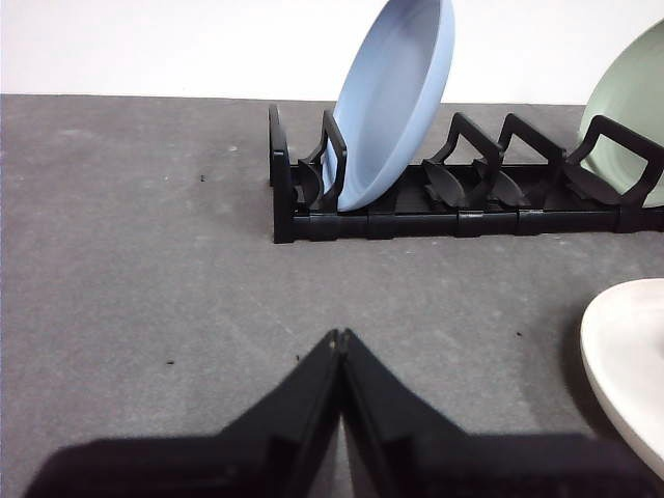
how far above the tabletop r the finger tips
4.5 in
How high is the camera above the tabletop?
8.3 in
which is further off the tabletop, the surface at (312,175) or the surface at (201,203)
the surface at (312,175)
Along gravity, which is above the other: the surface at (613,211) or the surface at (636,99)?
the surface at (636,99)
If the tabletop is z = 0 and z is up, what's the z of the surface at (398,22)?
5.8 in
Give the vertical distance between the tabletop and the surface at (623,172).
1.4 in
